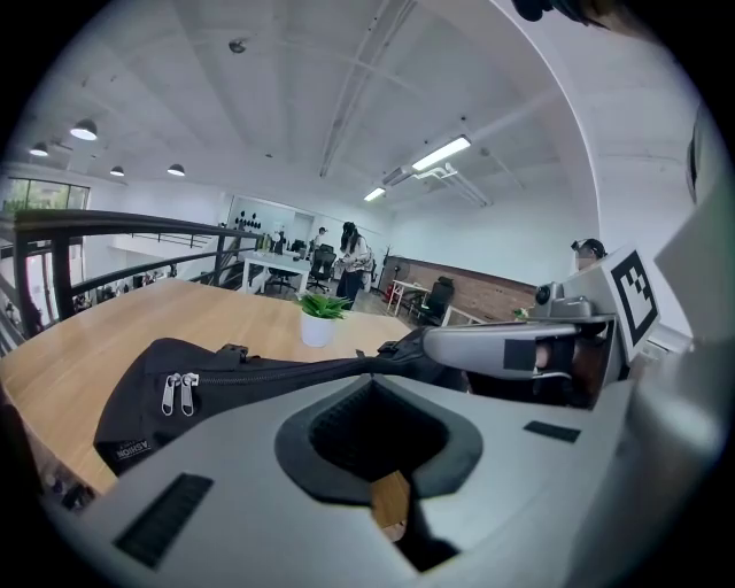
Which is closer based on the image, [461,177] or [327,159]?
[461,177]

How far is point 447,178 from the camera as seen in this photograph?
2494mm

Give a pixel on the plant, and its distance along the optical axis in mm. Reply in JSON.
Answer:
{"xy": [319, 319], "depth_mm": 434}

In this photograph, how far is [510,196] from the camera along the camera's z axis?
7.672ft

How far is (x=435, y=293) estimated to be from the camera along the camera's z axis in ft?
11.679

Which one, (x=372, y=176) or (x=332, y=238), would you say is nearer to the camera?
(x=372, y=176)

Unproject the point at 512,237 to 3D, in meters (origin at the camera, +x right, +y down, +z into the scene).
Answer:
(2.399, -0.904, 2.312)

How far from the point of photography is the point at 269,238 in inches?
110.19

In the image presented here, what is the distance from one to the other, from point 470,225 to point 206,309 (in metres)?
3.954

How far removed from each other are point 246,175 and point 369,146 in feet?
12.737

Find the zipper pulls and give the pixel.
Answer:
[168,394]

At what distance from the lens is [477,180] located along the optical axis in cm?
273.1

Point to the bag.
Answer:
[138, 408]

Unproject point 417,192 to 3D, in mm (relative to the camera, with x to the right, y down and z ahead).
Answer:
(1246, -2502, 3928)

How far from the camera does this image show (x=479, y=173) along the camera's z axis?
8.213 feet

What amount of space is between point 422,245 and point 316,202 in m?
3.598

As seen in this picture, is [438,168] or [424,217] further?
[424,217]

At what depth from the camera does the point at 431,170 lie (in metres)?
2.432

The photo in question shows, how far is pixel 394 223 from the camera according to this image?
218.61 inches

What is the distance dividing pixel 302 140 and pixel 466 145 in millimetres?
3616
